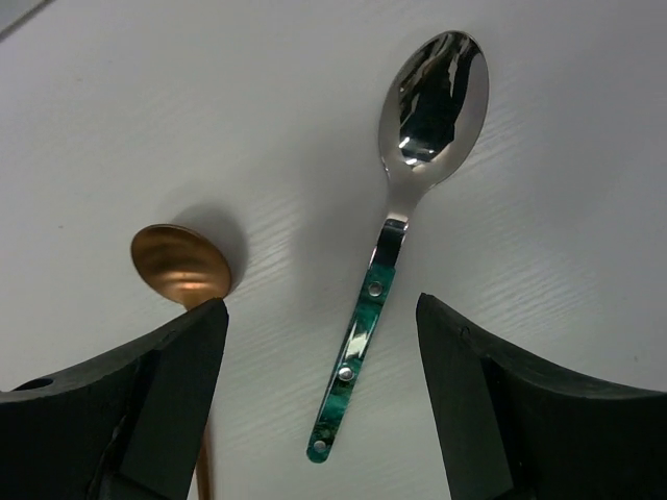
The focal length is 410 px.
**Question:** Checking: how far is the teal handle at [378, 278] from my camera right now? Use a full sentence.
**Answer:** Seen from the camera, the teal handle at [378, 278] lies at a depth of 192 mm.

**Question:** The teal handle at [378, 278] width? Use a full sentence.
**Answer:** The real-world width of the teal handle at [378, 278] is close to 12 mm.

